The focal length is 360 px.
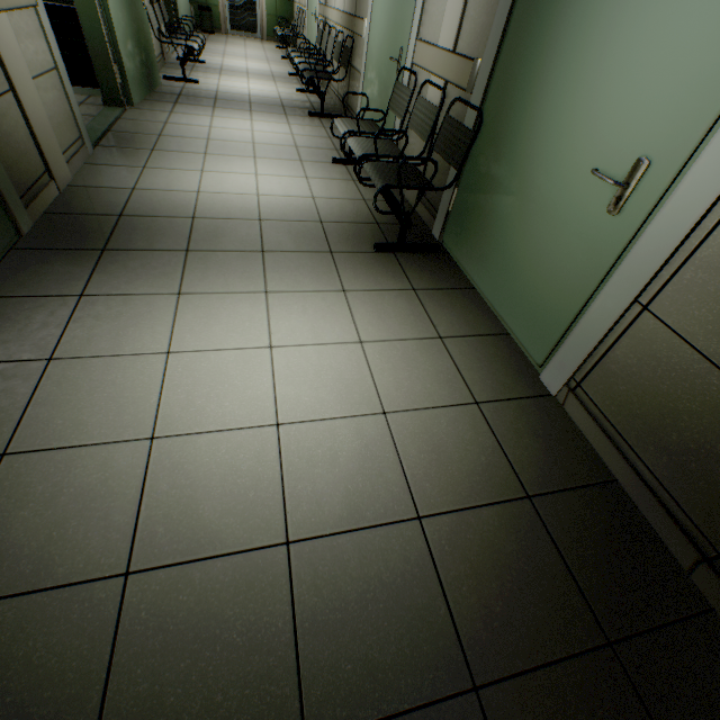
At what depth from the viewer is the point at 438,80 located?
2922 mm

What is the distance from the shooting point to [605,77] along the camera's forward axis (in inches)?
61.7

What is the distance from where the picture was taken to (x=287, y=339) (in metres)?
1.99

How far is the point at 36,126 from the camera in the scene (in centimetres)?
252

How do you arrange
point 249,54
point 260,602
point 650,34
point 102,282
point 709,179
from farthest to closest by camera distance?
point 249,54, point 102,282, point 650,34, point 709,179, point 260,602

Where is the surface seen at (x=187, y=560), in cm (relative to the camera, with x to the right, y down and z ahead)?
(-57, 66, 119)

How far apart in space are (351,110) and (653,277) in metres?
5.56

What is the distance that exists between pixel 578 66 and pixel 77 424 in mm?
2738

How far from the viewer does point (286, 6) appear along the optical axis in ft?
35.9

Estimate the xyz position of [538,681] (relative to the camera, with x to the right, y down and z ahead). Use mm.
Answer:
(541, 975, 1093)

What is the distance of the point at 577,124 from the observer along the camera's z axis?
1.72m

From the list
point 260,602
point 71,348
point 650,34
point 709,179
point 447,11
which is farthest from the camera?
point 447,11

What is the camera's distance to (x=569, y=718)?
104cm

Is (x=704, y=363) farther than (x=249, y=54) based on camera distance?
No

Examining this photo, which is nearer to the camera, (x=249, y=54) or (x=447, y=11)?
(x=447, y=11)

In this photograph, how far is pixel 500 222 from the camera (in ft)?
7.57

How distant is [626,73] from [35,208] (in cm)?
346

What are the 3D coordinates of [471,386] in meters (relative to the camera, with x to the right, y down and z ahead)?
(0.60, 0.14, 1.93)

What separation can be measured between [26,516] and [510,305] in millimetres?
2481

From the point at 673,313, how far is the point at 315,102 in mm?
6713

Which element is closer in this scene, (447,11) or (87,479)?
(87,479)

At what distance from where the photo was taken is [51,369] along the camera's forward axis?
64.6 inches

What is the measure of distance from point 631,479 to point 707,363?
585mm
